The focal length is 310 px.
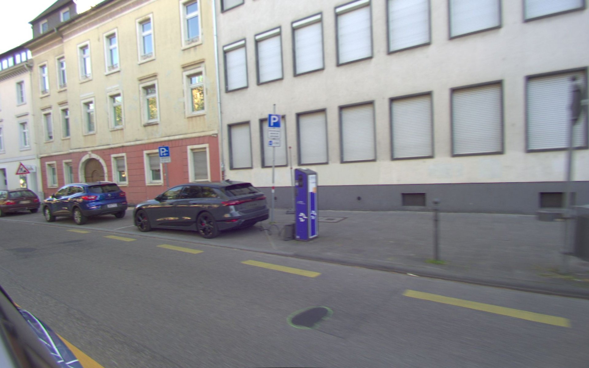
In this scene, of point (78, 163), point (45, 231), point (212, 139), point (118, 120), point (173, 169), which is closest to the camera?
point (45, 231)

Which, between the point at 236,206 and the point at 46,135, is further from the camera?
the point at 46,135

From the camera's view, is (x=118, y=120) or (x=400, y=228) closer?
(x=400, y=228)

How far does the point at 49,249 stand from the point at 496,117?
12.6 m

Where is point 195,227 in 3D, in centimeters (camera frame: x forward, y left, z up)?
(848, 261, -118)

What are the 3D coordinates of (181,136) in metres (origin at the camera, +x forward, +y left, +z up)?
(15.53, 5.51, 2.30)

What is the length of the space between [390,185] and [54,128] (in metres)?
23.4

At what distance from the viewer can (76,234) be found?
411 inches

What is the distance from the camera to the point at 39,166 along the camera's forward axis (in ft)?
75.5

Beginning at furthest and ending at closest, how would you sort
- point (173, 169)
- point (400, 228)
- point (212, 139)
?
1. point (173, 169)
2. point (212, 139)
3. point (400, 228)

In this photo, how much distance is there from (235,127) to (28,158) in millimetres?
20096

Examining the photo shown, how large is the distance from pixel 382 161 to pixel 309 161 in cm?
290

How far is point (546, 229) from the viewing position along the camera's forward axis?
6997mm

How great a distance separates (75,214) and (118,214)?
1.57 m

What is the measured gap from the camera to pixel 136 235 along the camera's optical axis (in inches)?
383

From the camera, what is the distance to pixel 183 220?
339 inches

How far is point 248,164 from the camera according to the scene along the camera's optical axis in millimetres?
13689

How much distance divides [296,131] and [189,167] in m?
6.36

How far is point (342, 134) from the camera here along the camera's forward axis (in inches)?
441

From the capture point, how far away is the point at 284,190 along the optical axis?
12.6 m

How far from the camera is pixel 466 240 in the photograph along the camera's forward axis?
6.56 meters

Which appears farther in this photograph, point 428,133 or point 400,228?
point 428,133

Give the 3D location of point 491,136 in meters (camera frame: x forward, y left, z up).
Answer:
(8.94, -5.88, 1.31)
